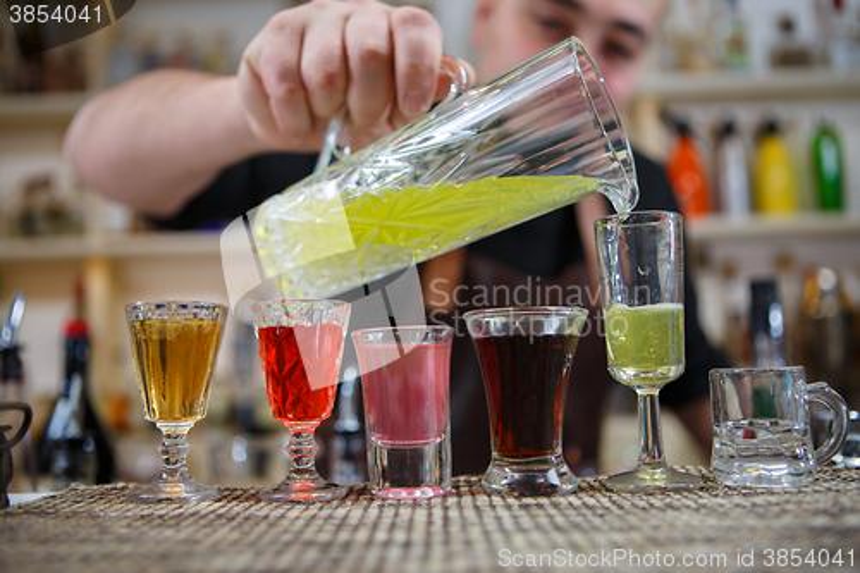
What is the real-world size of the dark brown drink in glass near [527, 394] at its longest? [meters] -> 0.094 meters
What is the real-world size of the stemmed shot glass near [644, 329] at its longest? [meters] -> 0.146 meters
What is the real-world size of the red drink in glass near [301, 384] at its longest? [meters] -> 0.104 meters
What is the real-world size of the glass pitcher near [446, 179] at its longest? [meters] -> 0.229 meters
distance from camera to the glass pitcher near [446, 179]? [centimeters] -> 55.2 centimeters
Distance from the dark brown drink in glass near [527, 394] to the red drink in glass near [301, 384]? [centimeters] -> 11.5 centimeters
